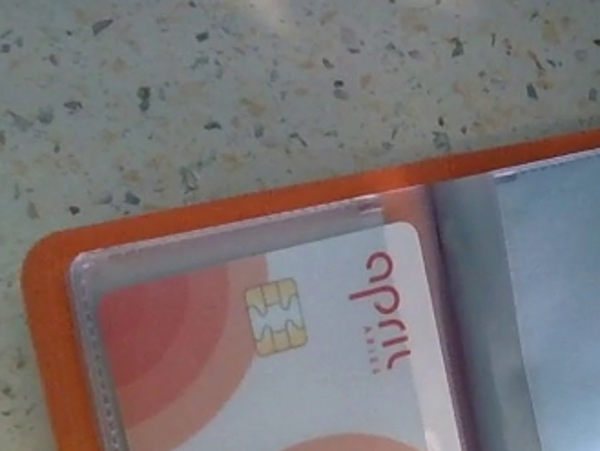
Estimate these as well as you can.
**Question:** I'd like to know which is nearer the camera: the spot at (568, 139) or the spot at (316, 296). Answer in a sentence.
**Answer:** When the spot at (568, 139) and the spot at (316, 296) are compared by distance to the camera, the closer is the spot at (316, 296).

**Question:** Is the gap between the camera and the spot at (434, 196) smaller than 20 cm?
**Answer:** yes

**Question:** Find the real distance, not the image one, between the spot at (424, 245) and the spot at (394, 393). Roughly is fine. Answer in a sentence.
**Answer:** The distance separating the spot at (424, 245) and the spot at (394, 393) is roughly 3 cm.

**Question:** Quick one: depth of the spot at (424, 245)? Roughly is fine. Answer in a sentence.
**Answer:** In camera coordinates, the spot at (424, 245) has a depth of 12 cm.

